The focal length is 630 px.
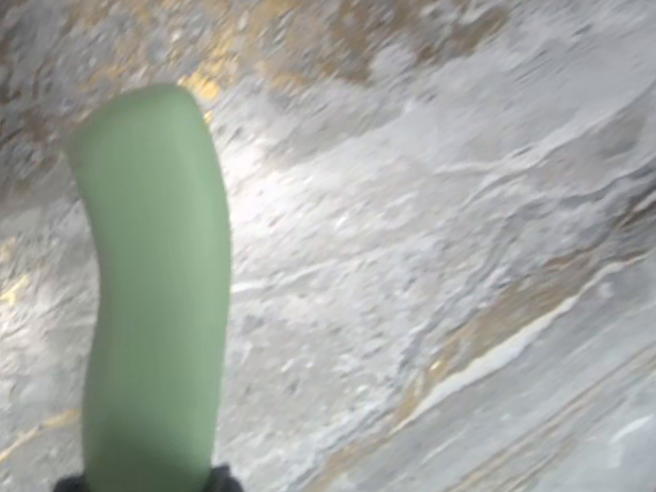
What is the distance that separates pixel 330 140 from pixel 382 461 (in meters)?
0.087

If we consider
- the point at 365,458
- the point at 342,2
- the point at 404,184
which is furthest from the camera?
the point at 365,458

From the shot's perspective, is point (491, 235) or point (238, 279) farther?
point (491, 235)

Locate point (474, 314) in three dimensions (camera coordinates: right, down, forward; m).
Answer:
(0.033, 0.014, 0.174)

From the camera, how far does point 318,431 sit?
170 mm

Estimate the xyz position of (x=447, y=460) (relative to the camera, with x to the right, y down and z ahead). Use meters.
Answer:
(0.028, 0.052, 0.192)

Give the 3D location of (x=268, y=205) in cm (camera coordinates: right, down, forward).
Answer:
(-1.3, -0.8, 13.7)

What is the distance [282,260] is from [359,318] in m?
0.026

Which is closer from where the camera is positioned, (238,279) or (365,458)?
(238,279)

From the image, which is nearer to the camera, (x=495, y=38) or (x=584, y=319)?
(x=495, y=38)

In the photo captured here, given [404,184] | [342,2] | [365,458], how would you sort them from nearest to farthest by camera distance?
[342,2]
[404,184]
[365,458]

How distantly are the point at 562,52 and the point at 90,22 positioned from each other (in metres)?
0.102

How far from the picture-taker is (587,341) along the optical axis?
0.193 m

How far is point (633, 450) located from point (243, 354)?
12.7cm

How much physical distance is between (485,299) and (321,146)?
2.40 inches

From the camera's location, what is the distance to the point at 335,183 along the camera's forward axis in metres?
0.142

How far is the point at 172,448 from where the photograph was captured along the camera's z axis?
0.091 metres

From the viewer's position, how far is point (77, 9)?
10.4cm

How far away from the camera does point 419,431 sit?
0.184 meters

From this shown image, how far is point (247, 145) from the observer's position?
0.129 metres

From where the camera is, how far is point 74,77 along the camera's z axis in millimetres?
109

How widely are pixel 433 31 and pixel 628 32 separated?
47 mm

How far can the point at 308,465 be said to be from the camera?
0.174 m
